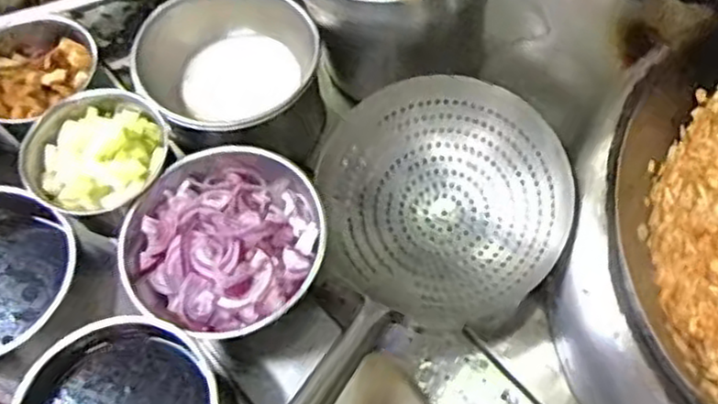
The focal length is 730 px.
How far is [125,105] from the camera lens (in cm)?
73.9

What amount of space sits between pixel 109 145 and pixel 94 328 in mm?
173

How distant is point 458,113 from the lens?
74.0cm

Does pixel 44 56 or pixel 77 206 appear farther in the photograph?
pixel 44 56

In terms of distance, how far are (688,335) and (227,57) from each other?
545mm

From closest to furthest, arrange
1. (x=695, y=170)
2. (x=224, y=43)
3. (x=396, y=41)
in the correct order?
(x=695, y=170), (x=396, y=41), (x=224, y=43)

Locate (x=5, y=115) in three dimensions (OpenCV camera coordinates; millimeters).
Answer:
(-334, -83, 768)

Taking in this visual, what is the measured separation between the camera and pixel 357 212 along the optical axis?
72.9cm

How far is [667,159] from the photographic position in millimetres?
601

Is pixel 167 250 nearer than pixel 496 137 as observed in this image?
Yes

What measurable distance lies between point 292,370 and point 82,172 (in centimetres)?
26.3

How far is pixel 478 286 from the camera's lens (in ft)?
2.254

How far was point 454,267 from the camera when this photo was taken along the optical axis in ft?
2.336

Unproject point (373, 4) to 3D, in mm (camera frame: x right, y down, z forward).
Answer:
(16, -192, 715)

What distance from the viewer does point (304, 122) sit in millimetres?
820

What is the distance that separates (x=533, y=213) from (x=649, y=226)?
0.475 ft

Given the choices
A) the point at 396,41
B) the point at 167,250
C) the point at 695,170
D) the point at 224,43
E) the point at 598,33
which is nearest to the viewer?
the point at 695,170

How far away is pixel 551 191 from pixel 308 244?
0.777ft

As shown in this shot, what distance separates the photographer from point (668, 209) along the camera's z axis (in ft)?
1.902

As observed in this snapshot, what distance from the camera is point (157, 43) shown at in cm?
78.7

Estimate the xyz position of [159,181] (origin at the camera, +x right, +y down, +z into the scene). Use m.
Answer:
(-0.176, -0.018, 0.697)

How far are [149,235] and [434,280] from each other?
25.6 cm

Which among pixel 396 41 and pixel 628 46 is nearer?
pixel 396 41
